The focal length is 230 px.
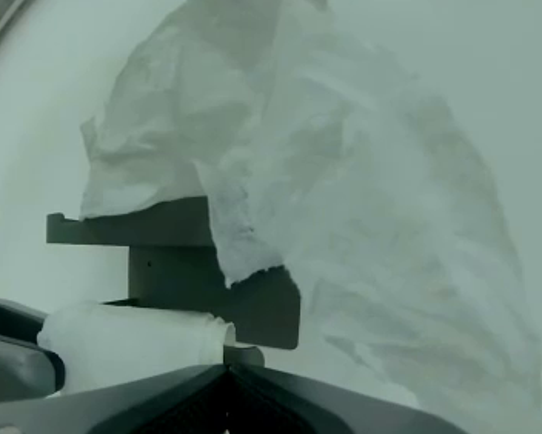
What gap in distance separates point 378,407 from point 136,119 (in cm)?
14.8

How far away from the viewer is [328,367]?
15.5cm

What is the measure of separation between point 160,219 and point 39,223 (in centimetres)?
34.4

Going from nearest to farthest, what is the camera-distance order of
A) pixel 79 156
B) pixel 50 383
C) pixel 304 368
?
pixel 50 383 < pixel 304 368 < pixel 79 156

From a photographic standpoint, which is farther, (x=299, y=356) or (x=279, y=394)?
(x=299, y=356)

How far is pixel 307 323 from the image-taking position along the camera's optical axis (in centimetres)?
16.4

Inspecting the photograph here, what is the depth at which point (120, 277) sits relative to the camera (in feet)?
0.666

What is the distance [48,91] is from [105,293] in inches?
17.46

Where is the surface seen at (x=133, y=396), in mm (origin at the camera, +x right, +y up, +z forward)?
(-44, -59, 54)

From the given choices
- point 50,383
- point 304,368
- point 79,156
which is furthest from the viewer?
point 79,156

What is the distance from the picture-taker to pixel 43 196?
26.0 centimetres

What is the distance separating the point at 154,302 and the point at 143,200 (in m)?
0.141

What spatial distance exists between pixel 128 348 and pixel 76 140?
315mm

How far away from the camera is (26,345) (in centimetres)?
6.3

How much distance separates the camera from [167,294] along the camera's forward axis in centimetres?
18.8

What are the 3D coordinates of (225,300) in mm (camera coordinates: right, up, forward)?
(-35, -67, 176)

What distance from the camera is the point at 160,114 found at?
90 mm

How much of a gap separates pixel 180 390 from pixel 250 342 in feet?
0.358

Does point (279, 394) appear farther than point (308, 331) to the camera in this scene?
No

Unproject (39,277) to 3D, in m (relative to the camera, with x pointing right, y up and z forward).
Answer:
(-0.347, -0.082, 0.238)

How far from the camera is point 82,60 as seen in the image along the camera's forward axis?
11.71 inches

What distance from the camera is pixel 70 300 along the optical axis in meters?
0.216

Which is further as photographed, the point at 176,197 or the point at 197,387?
the point at 176,197
